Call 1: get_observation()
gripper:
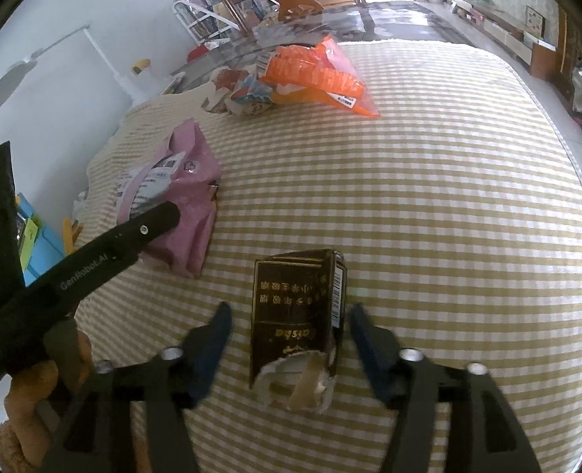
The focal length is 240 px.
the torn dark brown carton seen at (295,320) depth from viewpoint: 0.107 meters
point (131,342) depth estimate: 0.179 meters
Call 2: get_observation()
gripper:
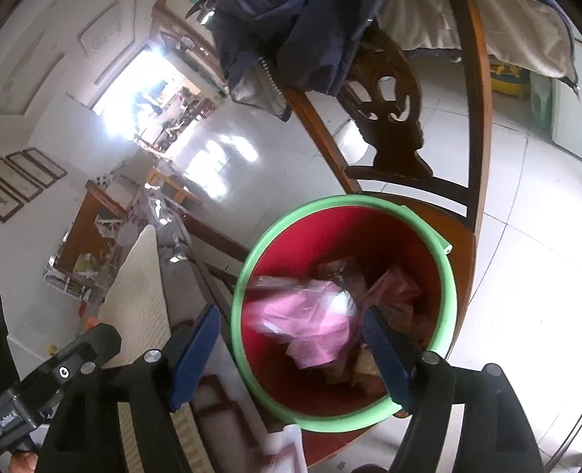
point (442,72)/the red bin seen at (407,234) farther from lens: point (442,72)
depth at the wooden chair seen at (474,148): 0.262 meters
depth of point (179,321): 0.223 meters
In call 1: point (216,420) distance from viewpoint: 0.123 meters
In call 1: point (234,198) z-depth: 0.199 meters
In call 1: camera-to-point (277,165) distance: 0.197 meters
